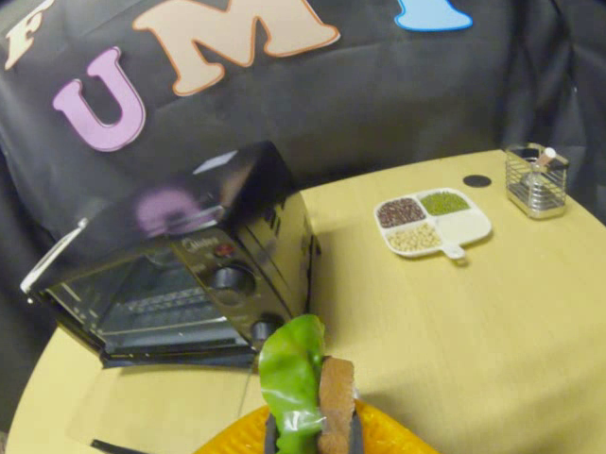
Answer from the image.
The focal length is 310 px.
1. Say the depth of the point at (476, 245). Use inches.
about 13.8 in
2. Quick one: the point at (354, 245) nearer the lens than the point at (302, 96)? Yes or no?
yes
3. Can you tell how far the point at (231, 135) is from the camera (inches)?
about 25.8 in
